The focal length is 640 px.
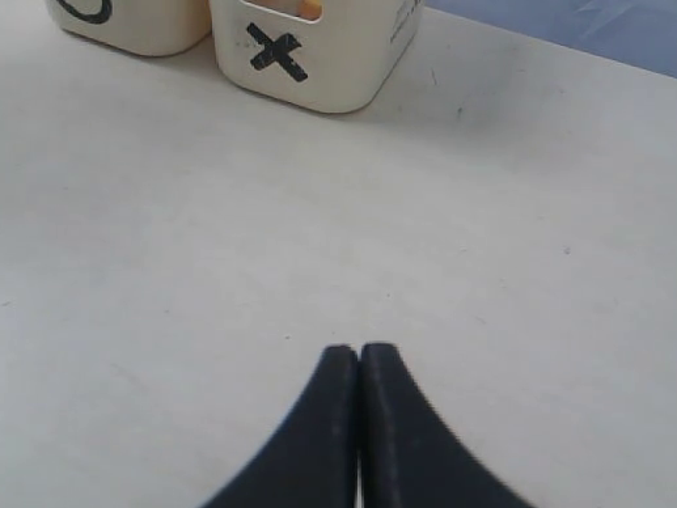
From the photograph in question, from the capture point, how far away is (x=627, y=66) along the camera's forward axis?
678 mm

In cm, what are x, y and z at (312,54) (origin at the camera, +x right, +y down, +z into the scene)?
(-2.2, -16.5, 52.5)

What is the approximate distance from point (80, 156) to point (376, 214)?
0.781ft

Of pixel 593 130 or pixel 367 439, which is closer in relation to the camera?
pixel 367 439

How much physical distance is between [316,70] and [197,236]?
7.01 inches

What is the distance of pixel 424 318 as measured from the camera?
43.6 cm

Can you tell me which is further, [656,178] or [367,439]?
[656,178]

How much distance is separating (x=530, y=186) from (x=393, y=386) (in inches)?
18.50

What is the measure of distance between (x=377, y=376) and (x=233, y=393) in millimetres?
302

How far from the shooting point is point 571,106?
2.036 ft

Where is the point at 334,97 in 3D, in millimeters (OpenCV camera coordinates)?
(-3, -137, 560)

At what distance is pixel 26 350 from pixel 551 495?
0.316 metres

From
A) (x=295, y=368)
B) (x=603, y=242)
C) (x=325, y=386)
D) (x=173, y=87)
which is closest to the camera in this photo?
(x=325, y=386)

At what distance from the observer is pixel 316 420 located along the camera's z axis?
0.294 feet

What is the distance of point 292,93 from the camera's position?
566 millimetres

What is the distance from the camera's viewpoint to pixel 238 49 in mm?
555

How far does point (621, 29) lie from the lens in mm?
762

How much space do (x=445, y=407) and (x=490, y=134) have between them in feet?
0.932

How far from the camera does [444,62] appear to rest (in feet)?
2.152

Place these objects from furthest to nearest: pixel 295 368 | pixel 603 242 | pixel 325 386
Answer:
1. pixel 603 242
2. pixel 295 368
3. pixel 325 386

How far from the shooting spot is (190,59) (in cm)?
61.8

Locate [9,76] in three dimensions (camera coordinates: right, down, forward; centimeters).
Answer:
(-29.0, -15.7, 57.7)

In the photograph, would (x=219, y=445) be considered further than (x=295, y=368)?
No
